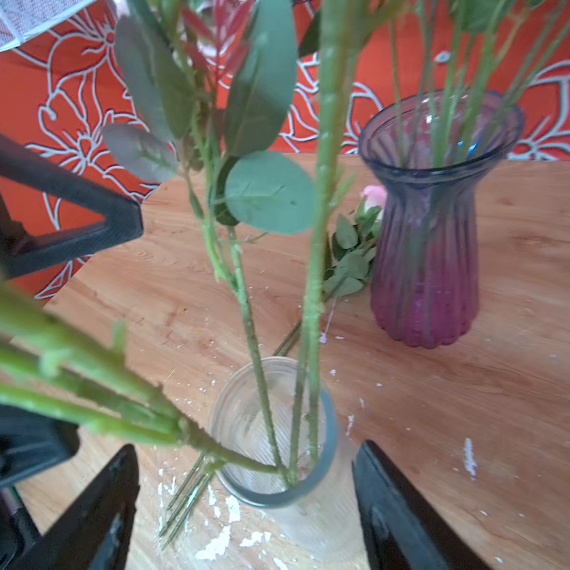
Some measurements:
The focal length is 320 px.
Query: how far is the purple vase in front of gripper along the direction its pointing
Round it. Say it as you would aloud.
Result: nineteen centimetres
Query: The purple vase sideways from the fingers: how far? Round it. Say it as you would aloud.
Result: right by sixteen centimetres
